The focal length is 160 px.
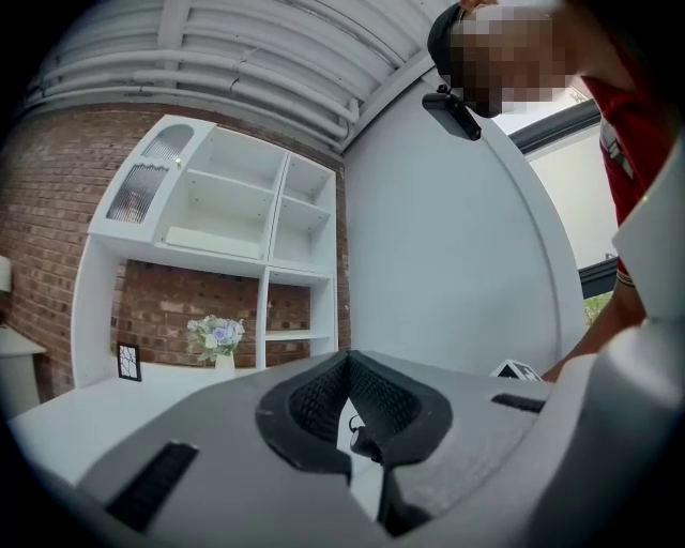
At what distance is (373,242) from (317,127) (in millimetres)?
1166

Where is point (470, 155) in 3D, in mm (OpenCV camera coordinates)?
(610, -570, 561)

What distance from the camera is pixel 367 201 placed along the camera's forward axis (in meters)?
1.16

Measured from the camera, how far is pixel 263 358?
0.48 m

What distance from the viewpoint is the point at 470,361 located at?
1.631ft

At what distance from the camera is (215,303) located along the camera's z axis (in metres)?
0.66

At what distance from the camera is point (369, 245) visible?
1080 mm

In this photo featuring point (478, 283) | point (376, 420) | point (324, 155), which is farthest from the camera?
point (324, 155)

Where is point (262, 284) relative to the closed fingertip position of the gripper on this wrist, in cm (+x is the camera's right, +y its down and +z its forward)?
(-32.1, -1.0, 46.6)

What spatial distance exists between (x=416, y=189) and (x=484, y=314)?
717 millimetres

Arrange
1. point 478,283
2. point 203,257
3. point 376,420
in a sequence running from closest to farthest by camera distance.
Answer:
point 376,420
point 203,257
point 478,283

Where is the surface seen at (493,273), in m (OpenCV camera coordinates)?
(0.566, 0.003, 0.484)

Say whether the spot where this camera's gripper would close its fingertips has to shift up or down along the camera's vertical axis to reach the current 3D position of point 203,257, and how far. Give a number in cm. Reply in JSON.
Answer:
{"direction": "up", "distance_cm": 10.7}

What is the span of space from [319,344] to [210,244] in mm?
622

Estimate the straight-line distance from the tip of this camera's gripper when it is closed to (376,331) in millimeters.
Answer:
888

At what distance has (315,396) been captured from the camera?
65 mm

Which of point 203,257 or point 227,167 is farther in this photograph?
point 227,167

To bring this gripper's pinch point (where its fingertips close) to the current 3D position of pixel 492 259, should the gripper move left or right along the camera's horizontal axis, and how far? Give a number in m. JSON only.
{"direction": "right", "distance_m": 0.561}

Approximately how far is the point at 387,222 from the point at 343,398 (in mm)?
1006

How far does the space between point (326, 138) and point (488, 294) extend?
66.04 inches

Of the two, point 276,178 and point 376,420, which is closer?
point 376,420

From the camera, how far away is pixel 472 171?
0.56 m

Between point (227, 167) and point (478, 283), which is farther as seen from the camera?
point (227, 167)

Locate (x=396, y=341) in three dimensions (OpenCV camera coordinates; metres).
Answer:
(0.276, 0.371, 0.801)

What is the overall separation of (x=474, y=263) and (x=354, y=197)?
106.6 centimetres

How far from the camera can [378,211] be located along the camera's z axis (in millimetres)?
1050

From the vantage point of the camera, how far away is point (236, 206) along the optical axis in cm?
68.3
